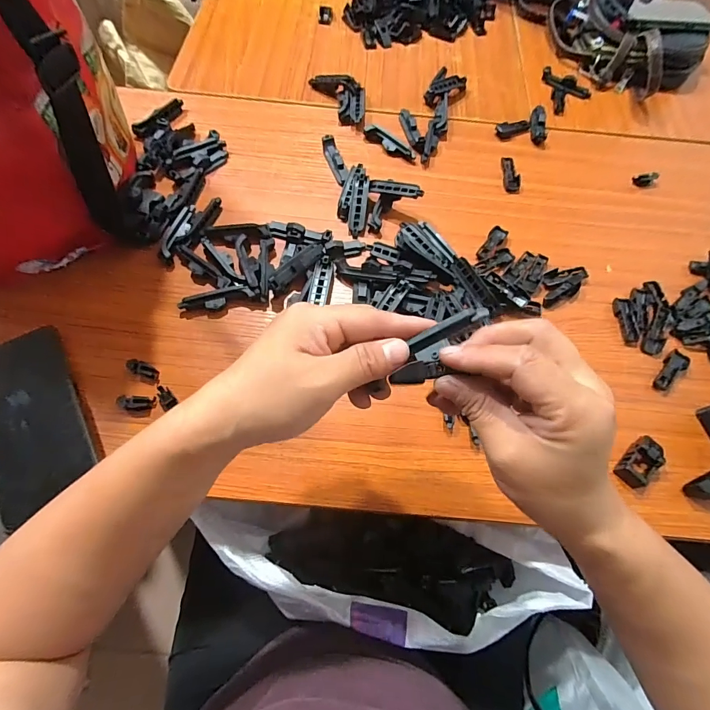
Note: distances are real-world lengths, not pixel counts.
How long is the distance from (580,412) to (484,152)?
451mm

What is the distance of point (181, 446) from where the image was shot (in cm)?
18.7

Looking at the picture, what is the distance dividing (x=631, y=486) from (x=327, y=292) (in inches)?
12.94

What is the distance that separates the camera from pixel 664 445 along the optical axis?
360 millimetres

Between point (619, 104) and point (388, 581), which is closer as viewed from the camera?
point (388, 581)

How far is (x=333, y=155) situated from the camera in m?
0.477

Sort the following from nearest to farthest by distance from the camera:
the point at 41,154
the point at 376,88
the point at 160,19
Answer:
the point at 41,154
the point at 376,88
the point at 160,19

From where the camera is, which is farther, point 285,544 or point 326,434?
point 285,544

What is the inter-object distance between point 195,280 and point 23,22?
0.703 feet

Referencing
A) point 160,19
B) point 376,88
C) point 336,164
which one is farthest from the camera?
point 160,19

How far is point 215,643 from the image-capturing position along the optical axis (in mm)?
437

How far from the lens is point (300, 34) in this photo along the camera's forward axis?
0.593 m

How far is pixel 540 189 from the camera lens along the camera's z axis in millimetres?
485

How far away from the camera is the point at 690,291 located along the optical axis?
16.39 inches

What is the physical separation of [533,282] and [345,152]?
283 mm

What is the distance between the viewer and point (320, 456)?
13.31 inches

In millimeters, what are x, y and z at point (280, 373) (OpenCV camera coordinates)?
(-35, 9, 181)

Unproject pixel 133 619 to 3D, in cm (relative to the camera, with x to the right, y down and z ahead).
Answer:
(-45.0, 53.9, 78.7)

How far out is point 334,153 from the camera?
47.7cm

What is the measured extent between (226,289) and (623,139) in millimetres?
570

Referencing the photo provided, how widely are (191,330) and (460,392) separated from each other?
28.9 cm

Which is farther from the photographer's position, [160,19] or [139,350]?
[160,19]

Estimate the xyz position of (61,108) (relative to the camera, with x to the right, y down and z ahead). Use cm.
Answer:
(-20.0, -16.8, 26.4)
